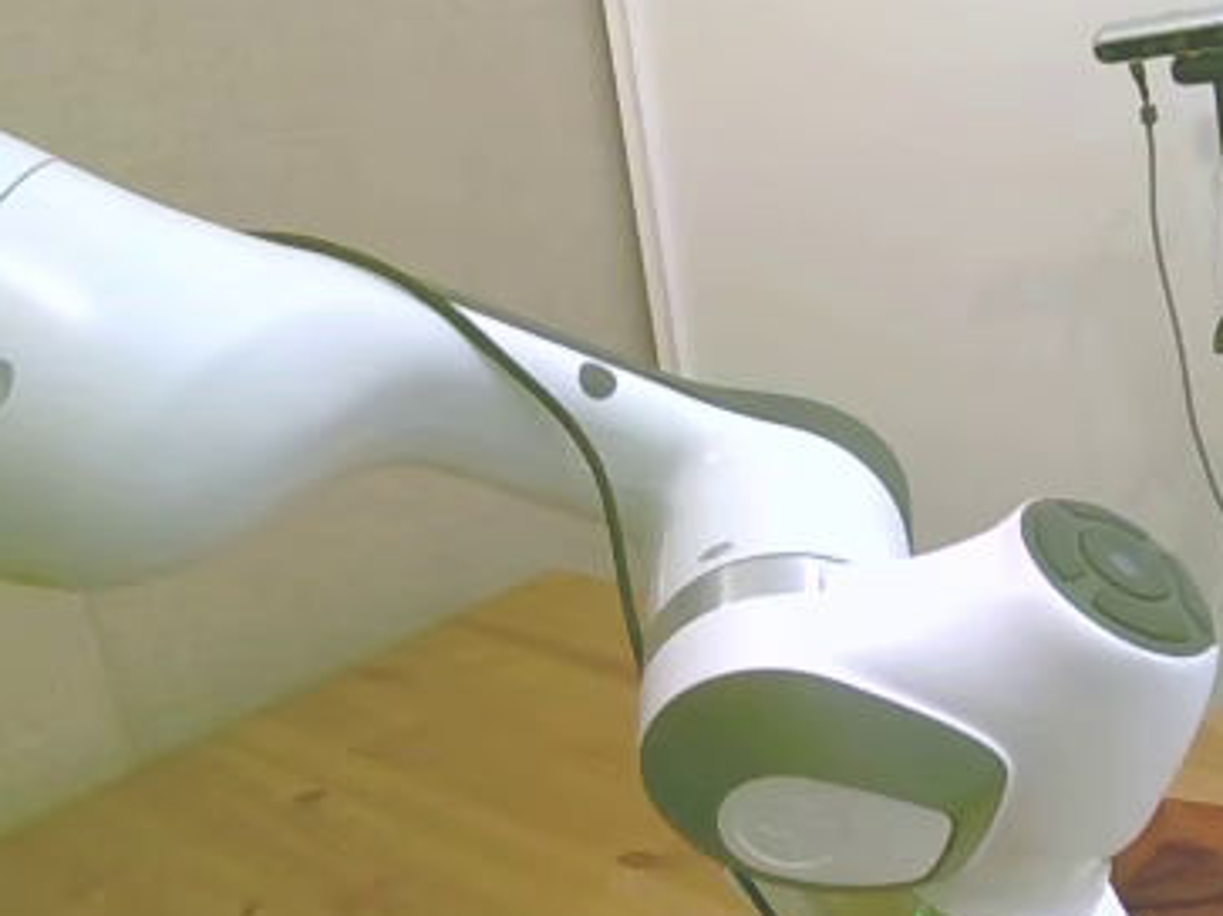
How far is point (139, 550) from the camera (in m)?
0.341
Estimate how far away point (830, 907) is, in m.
0.524
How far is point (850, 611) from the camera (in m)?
0.389
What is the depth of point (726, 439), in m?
0.467
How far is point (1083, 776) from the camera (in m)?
0.392
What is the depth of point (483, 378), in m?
0.437
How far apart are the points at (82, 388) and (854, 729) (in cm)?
21.9
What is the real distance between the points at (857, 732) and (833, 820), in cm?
3.0
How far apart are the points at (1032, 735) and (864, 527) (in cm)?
9.0
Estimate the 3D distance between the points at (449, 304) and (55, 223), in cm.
13.4
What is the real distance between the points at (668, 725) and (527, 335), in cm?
14.5
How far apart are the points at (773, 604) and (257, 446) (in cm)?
15.2
